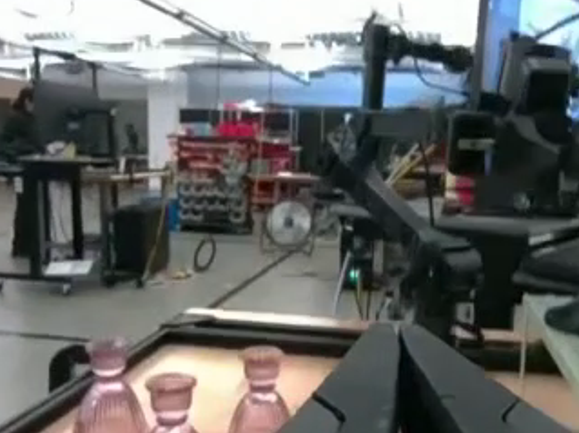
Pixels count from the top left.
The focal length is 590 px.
Can you measure pixel (115, 261) to pixel (187, 325) (m)?
3.25 m
Can you measure pixel (300, 240) to pixel (113, 346) (m)?
4.08 m
Can you measure pixel (198, 15) to pixel (29, 176) (m)?
2.01 m
Is it pixel (187, 325) or pixel (29, 176) that's closer to the camera?
Pixel (187, 325)
